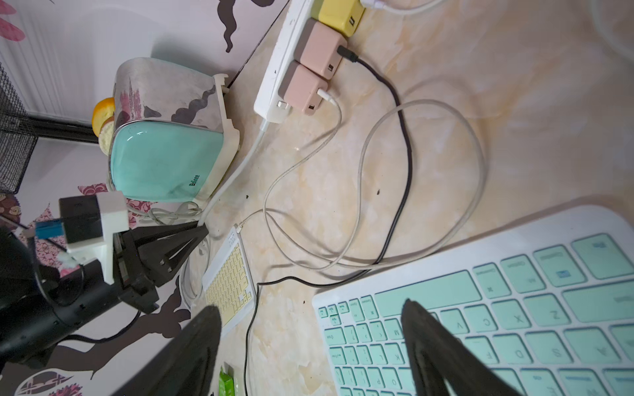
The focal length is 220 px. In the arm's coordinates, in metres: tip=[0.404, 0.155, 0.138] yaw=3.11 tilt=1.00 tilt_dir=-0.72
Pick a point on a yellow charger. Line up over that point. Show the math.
Yellow charger: pixel (340, 14)
Going straight down, the gripper lands at: (432, 271)
Gap right in the picture ≈ -0.070 m
Gap up in the picture ≈ 0.239 m
Picture right, in the arm's axes = (cos(yaw), sin(yaw)) = (cos(3.11), sin(3.11)) = (-1.000, 0.032)
Picture up, in the arm's axes = (-sin(yaw), cos(yaw)) = (-0.032, -1.000)
Move = gap right * picture right + gap up * picture up = -0.070 * (-1.000, 0.032) + 0.239 * (-0.032, -1.000) = (0.062, -0.241) m
New position = tip + move = (0.404, 0.155) + (0.062, -0.241) = (0.466, -0.086) m
Length of the move = sqrt(0.062^2 + (-0.241)^2) = 0.249 m
Lined up already (within 0.02 m)? 0.249 >= 0.02, so no
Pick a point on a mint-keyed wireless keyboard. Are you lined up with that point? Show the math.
Mint-keyed wireless keyboard: pixel (529, 292)
Going straight down, the gripper lands at: (432, 271)
Gap right in the picture ≈ 0.055 m
Gap up in the picture ≈ -0.001 m
Picture right, in the arm's axes = (cos(yaw), sin(yaw)) = (cos(3.11), sin(3.11)) = (-1.000, 0.032)
Picture up, in the arm's axes = (-sin(yaw), cos(yaw)) = (-0.032, -1.000)
Move = gap right * picture right + gap up * picture up = 0.055 * (-1.000, 0.032) + (-0.001) * (-0.032, -1.000) = (-0.055, 0.003) m
New position = tip + move = (0.404, 0.155) + (-0.055, 0.003) = (0.349, 0.158) m
Length of the move = sqrt((-0.055)^2 + 0.003^2) = 0.055 m
Lined up (within 0.02 m)? 0.055 >= 0.02, so no
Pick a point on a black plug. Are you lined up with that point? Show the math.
Black plug: pixel (342, 50)
Going straight down, the gripper lands at: (432, 271)
Gap right in the picture ≈ -0.077 m
Gap up in the picture ≈ 0.209 m
Picture right, in the arm's axes = (cos(yaw), sin(yaw)) = (cos(3.11), sin(3.11)) = (-1.000, 0.032)
Picture up, in the arm's axes = (-sin(yaw), cos(yaw)) = (-0.032, -1.000)
Move = gap right * picture right + gap up * picture up = -0.077 * (-1.000, 0.032) + 0.209 * (-0.032, -1.000) = (0.070, -0.211) m
New position = tip + move = (0.404, 0.155) + (0.070, -0.211) = (0.474, -0.056) m
Length of the move = sqrt(0.070^2 + (-0.211)^2) = 0.222 m
Lined up (within 0.02 m)? 0.222 >= 0.02, so no
